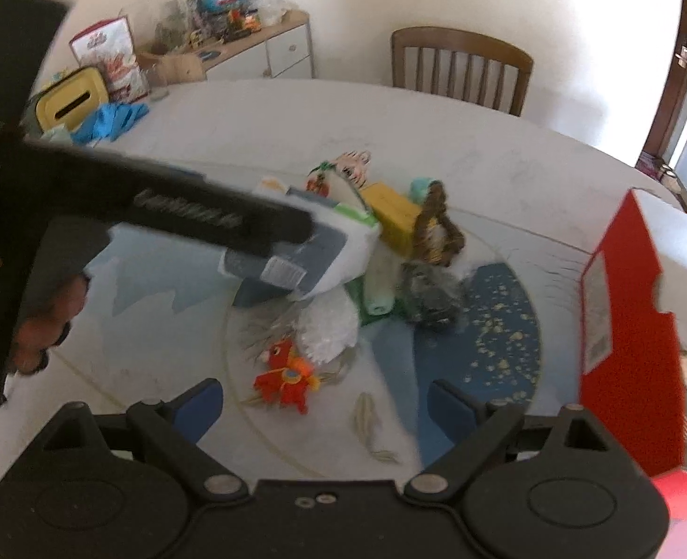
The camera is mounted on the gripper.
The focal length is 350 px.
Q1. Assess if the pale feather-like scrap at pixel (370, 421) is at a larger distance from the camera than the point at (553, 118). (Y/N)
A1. N

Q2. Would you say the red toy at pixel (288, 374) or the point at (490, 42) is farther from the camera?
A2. point at (490, 42)

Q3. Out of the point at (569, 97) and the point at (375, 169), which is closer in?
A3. point at (375, 169)

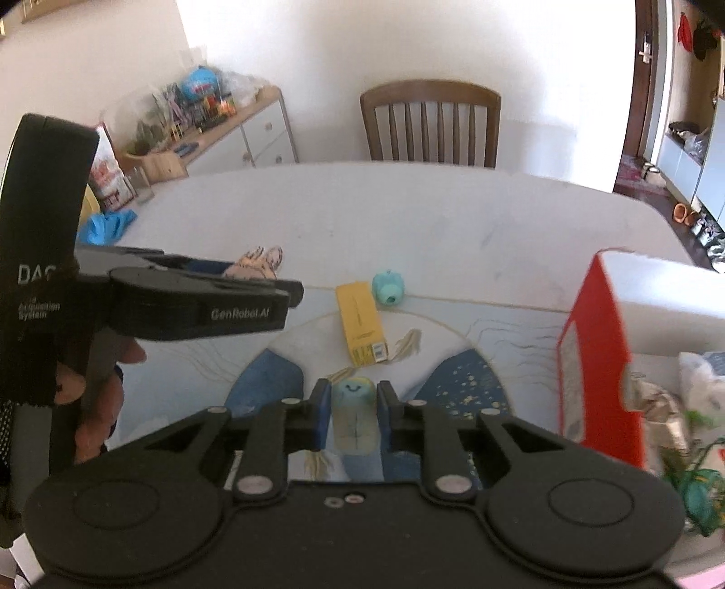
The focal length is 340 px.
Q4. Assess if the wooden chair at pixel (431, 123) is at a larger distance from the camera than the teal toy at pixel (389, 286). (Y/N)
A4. Y

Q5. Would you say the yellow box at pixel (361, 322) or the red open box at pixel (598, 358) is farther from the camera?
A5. yellow box

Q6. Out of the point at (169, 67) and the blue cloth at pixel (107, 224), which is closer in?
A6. blue cloth at pixel (107, 224)

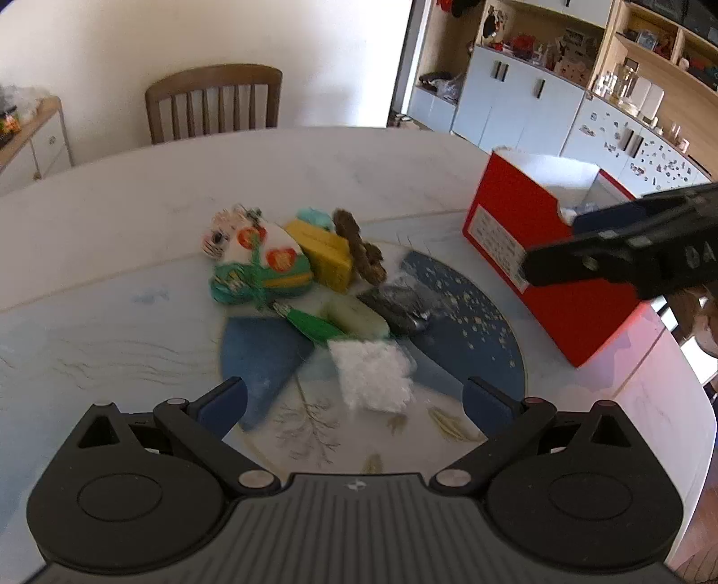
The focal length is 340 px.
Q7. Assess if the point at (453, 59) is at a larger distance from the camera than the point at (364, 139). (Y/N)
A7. Y

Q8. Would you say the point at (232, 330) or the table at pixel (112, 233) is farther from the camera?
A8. table at pixel (112, 233)

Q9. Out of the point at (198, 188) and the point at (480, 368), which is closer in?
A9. point at (480, 368)

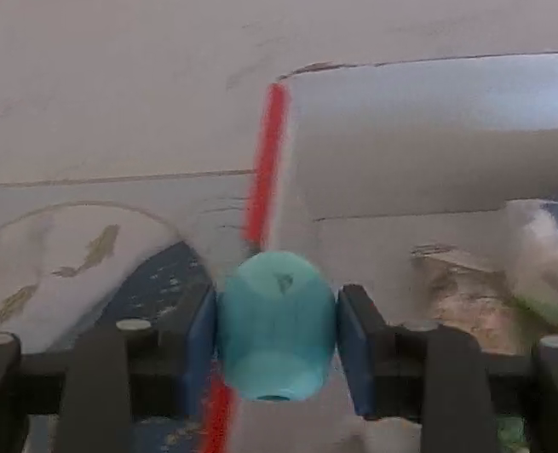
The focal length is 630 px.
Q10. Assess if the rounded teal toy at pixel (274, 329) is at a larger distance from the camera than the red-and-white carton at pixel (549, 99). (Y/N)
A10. N

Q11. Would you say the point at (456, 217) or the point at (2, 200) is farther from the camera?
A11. point at (2, 200)

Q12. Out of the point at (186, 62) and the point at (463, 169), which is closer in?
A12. point at (463, 169)

